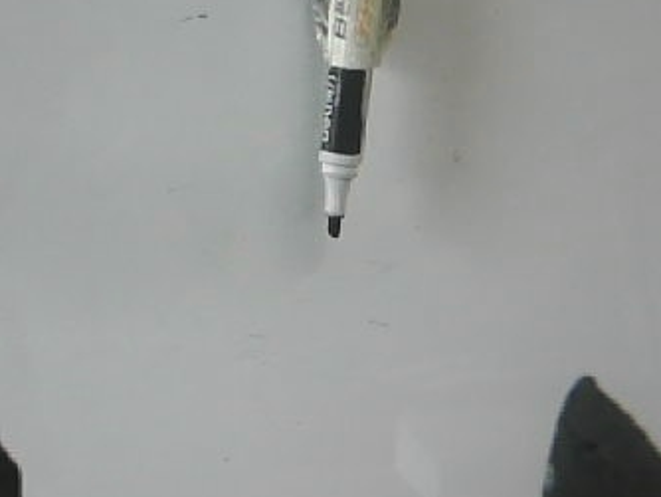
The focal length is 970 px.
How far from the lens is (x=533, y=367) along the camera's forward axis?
0.384m

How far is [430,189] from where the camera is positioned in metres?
0.358

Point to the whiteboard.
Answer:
(42, 224)

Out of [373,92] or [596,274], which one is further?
[596,274]

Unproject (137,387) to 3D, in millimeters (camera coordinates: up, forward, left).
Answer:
(-55, 379, 76)

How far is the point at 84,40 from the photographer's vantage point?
1.092ft

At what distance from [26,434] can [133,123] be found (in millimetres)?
136

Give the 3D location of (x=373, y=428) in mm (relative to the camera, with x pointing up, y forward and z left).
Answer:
(-72, 390, -17)

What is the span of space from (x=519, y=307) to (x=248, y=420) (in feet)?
0.378

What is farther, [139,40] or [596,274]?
[596,274]

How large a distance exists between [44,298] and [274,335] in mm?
89

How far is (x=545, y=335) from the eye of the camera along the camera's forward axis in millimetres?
380

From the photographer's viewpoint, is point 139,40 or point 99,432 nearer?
point 139,40

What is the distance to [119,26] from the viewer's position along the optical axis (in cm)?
33.2

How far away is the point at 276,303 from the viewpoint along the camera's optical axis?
0.370 meters

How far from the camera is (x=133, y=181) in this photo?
0.351 m

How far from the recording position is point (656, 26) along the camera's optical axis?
0.342 meters

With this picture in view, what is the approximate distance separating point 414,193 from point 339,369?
0.251 feet

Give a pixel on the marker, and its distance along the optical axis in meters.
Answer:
(345,86), 0.316 meters
